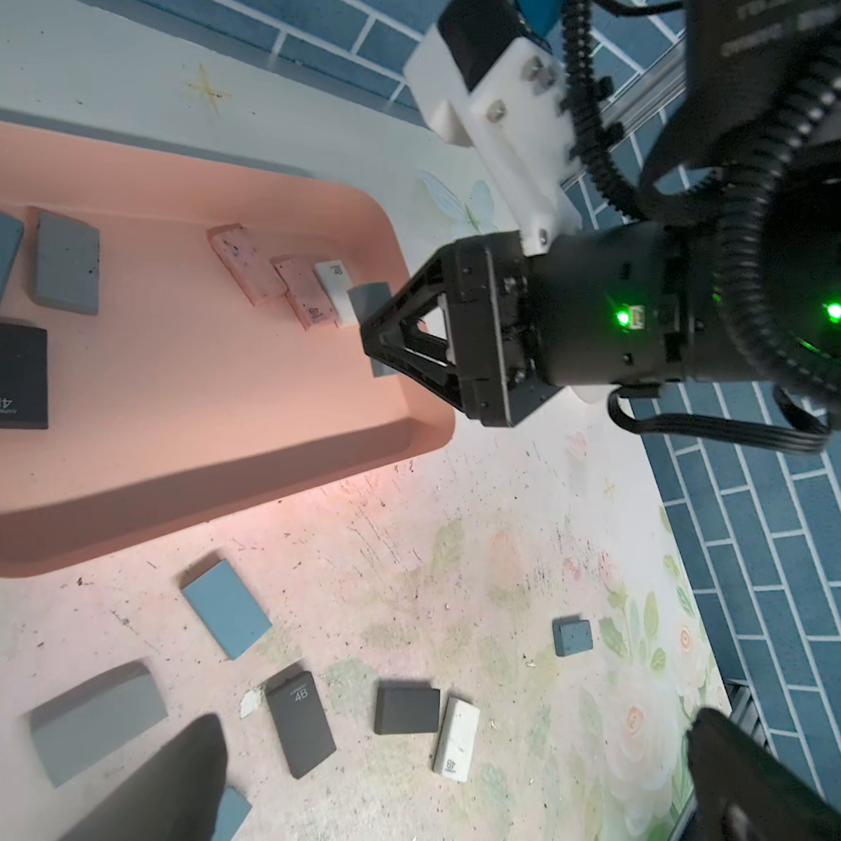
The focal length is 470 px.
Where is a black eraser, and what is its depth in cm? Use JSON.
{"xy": [7, 345], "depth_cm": 21.5}
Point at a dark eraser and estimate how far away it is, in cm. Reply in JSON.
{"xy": [409, 705], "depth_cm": 30.6}
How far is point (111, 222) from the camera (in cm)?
26.2
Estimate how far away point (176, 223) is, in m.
0.286
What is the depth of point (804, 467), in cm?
57.6
